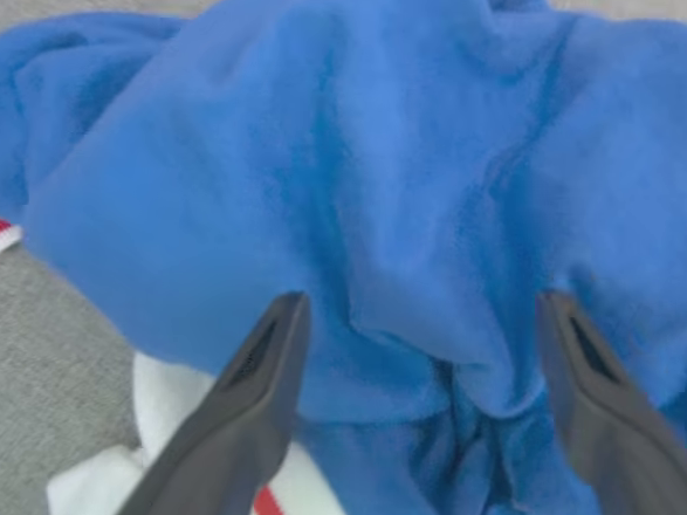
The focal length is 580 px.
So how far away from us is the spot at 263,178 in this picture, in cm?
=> Roughly 12.0 centimeters.
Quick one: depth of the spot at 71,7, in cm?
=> Its depth is about 21.2 centimeters.
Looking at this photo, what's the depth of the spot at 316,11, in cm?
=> I'd estimate 11.7 centimeters.
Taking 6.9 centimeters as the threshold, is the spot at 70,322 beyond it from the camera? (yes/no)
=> yes
